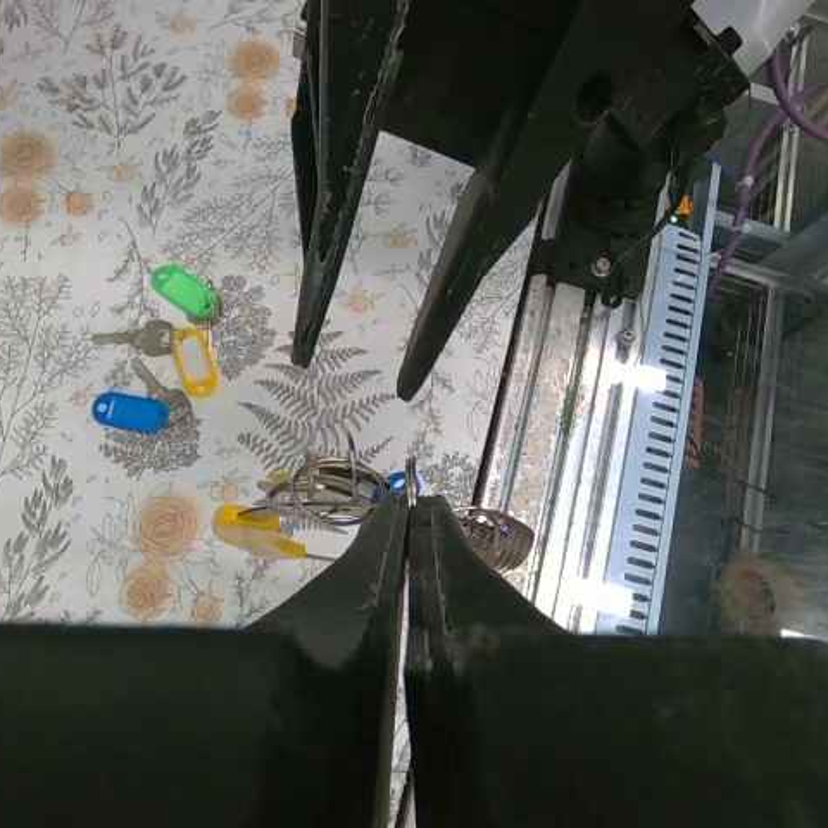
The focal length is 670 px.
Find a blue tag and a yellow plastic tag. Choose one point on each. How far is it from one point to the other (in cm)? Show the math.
Blue tag: at (116, 409), depth ~ 42.4 cm
Yellow plastic tag: at (197, 370), depth ~ 43.9 cm
Difference in the image plane ~ 5.4 cm
Depth difference = 43.9 - 42.4 = 1.5 cm
Straight-line distance = sqrt(difference in the image plane**2 + depth difference**2) = sqrt(5.4**2 + 1.5**2) = 5.6 cm
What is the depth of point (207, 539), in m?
0.41
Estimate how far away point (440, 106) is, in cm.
17.9
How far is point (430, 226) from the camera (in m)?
0.49
